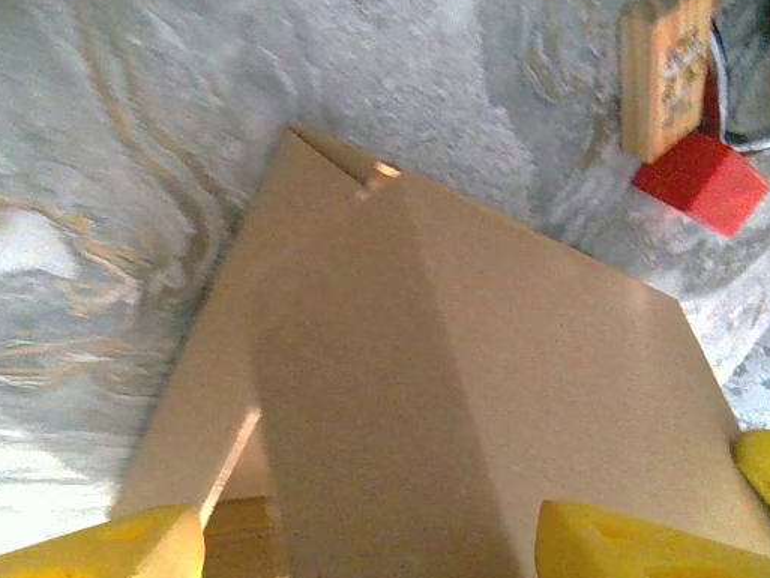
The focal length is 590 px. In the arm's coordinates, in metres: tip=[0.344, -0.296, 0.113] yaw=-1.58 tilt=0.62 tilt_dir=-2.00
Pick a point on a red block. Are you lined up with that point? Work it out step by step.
Red block: at (703, 177)
Going straight down, the gripper lands at: (366, 534)
Gap right in the picture ≈ 0.207 m
Gap up in the picture ≈ -0.023 m (measured in the arm's xy plane; from this camera angle, the point appears above the landing spot)
Picture right, in the arm's axes = (cos(yaw), sin(yaw)) = (cos(-1.58), sin(-1.58)) = (-0.009, -1.000)
Picture up, in the arm's axes = (-sin(yaw), cos(yaw)) = (1.000, -0.009)
Move = gap right × picture right + gap up × picture up = 0.207 × (-0.009, -1.000) + (-0.023) × (1.000, -0.009) = (-0.025, -0.207) m
New position = tip + move = (0.344, -0.296) + (-0.025, -0.207) = (0.319, -0.503) m
Distance to move = √((-0.025)² + (-0.207)²) = 0.209 m
Lined up (within 0.02 m)? 0.209 ≥ 0.02, so no
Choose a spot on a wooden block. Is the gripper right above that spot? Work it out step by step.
Wooden block: at (667, 27)
Going straight down, the gripper lands at: (366, 534)
Gap right in the picture ≈ 0.169 m
Gap up in the picture ≈ 0.037 m
Picture right, in the arm's axes = (cos(yaw), sin(yaw)) = (cos(-1.58), sin(-1.58)) = (-0.009, -1.000)
Picture up, in the arm's axes = (-sin(yaw), cos(yaw)) = (1.000, -0.009)
Move = gap right × picture right + gap up × picture up = 0.169 × (-0.009, -1.000) + 0.037 × (1.000, -0.009) = (0.035, -0.169) m
New position = tip + move = (0.344, -0.296) + (0.035, -0.169) = (0.379, -0.465) m
Distance to move = √(0.035² + (-0.169)²) = 0.173 m
Lined up (within 0.02 m)? 0.173 ≥ 0.02, so no
